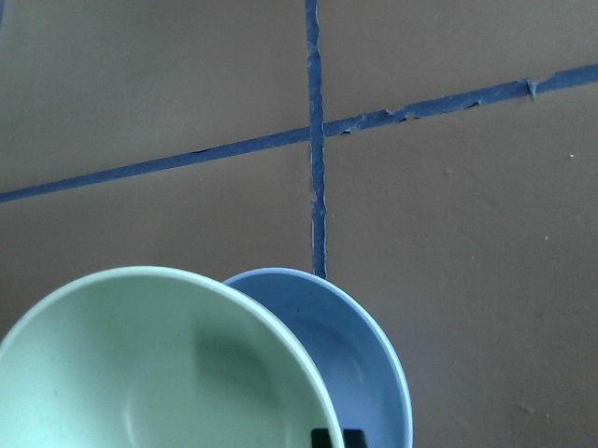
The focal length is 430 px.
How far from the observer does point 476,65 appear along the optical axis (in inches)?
9.92

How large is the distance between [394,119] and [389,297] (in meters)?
0.109

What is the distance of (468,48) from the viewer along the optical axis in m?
0.256

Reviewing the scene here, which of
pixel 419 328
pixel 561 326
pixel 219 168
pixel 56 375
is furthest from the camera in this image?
pixel 219 168

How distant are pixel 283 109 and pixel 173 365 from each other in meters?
0.190

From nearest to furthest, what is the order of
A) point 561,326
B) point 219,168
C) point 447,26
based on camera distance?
point 561,326 < point 447,26 < point 219,168

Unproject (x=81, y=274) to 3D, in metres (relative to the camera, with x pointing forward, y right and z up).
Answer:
(0.366, -0.185, -0.044)

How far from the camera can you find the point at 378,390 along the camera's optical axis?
8.66 inches

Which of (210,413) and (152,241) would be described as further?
(152,241)

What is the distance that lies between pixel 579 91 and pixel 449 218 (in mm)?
94

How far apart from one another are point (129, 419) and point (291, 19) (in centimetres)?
27.6

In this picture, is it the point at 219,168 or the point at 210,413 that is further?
the point at 219,168

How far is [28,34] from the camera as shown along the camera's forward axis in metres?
0.469

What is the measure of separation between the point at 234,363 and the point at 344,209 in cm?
12.7

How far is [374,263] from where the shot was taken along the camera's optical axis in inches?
10.18

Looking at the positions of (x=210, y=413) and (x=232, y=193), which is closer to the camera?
(x=210, y=413)

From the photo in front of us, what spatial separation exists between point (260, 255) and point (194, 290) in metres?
0.127

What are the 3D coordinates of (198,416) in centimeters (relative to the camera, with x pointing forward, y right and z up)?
(18.6, -4.4, -8.4)

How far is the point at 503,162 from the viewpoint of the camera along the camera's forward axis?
0.237m

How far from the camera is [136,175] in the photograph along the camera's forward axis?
0.358 metres

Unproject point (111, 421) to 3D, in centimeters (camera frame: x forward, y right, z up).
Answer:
(18.6, -8.1, -8.6)

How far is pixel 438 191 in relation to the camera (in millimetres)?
249

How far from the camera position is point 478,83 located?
25.0 cm
